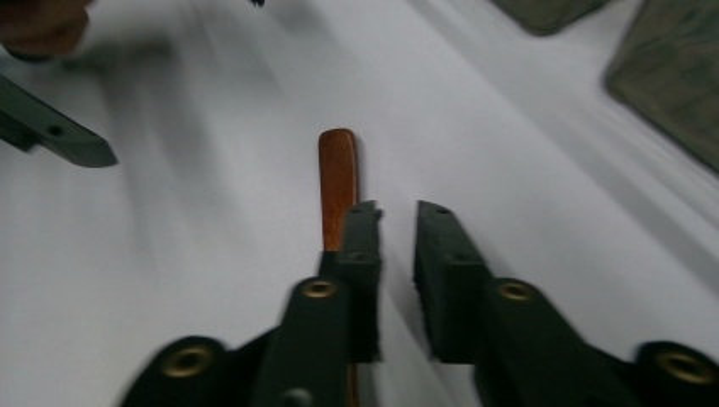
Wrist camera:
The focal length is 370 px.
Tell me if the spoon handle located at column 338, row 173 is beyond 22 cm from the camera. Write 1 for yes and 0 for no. 0
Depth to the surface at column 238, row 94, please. I'd estimate 18.6 cm.
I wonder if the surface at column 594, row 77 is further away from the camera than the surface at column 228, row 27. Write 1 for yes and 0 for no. 0
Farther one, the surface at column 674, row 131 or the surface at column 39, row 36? The surface at column 39, row 36 lies farther out.
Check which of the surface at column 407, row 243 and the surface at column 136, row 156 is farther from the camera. the surface at column 136, row 156
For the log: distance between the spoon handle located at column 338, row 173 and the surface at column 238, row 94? Around 8.0 cm, point to point.
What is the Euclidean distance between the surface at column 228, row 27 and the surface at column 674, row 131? About 21.8 cm apart.
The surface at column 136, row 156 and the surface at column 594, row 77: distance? roughly 20.9 cm
